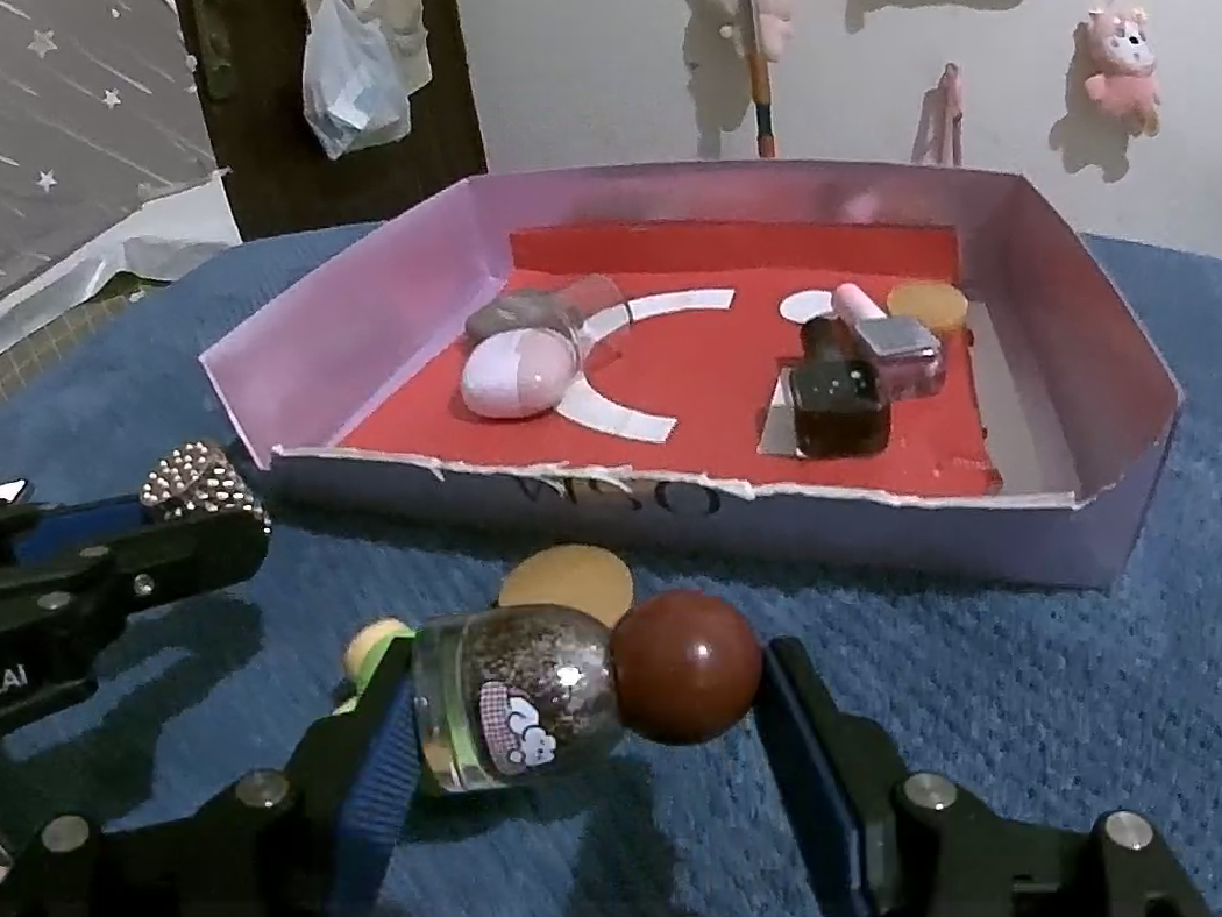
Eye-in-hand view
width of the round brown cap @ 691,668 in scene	2.3 cm
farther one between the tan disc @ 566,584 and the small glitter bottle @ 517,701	The tan disc
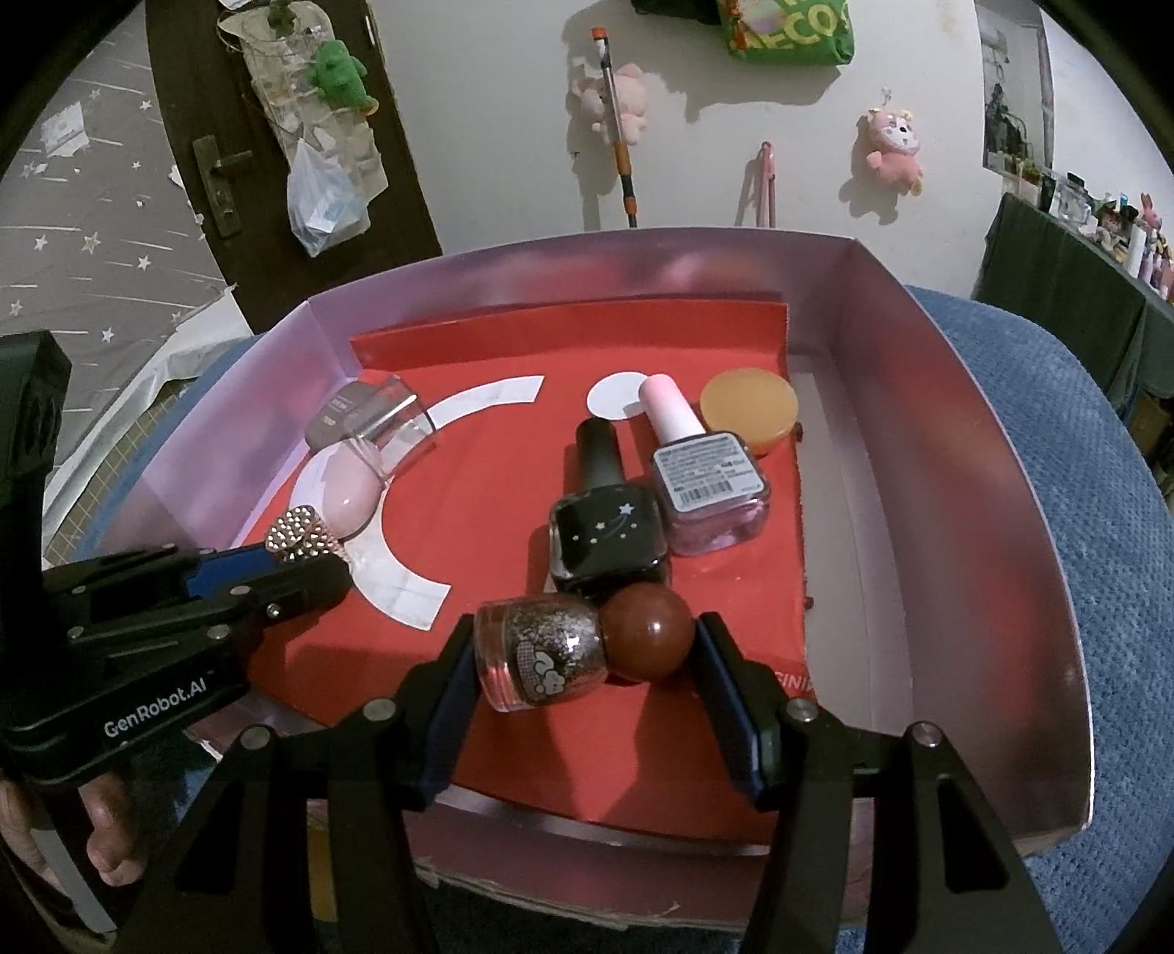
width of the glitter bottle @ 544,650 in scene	3.1 cm
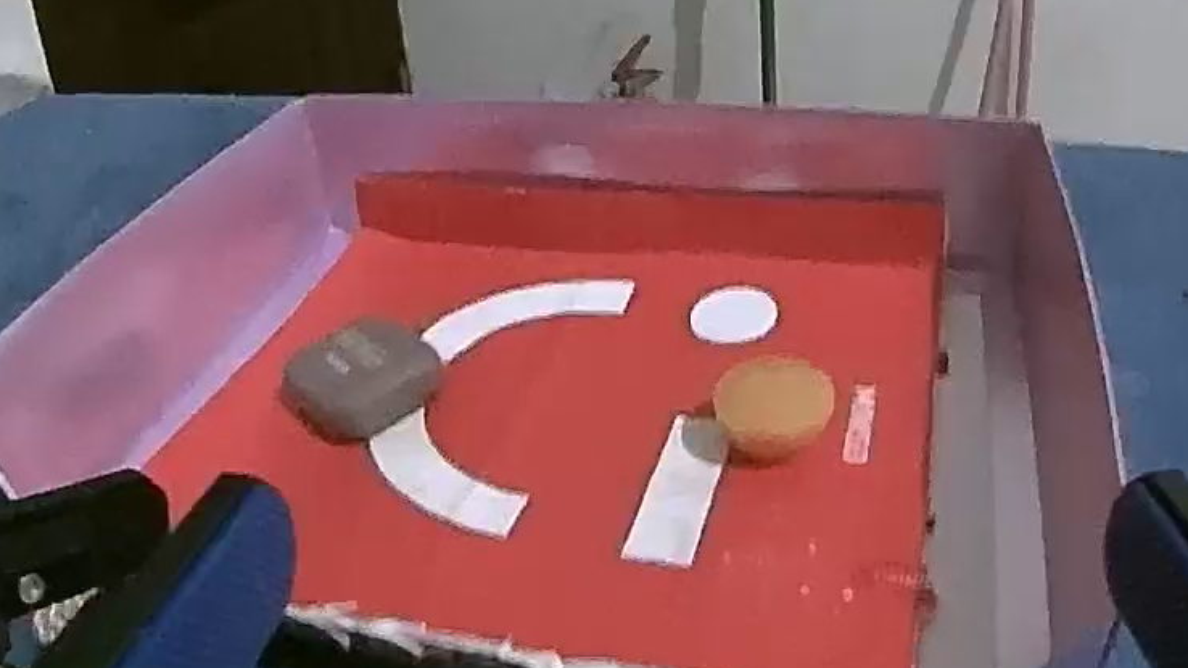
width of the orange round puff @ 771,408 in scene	3.9 cm
